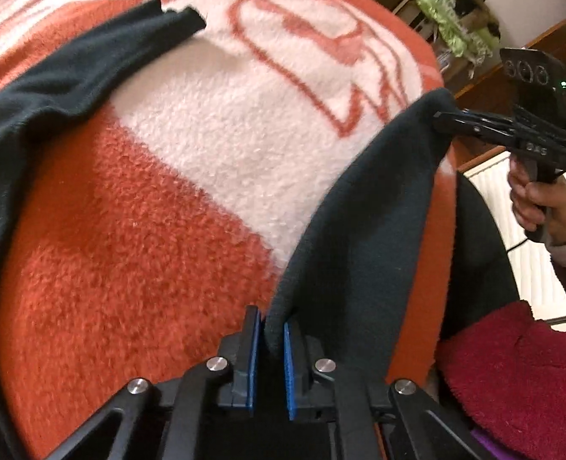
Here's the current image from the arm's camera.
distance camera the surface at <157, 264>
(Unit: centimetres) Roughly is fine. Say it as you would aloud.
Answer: fifteen centimetres
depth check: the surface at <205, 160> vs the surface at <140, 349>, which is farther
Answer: the surface at <205, 160>
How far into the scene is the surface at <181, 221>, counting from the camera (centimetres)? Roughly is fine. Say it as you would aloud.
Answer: sixteen centimetres
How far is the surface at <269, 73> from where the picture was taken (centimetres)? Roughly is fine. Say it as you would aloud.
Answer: twenty-two centimetres
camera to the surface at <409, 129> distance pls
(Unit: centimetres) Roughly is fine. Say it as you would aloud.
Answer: twenty centimetres
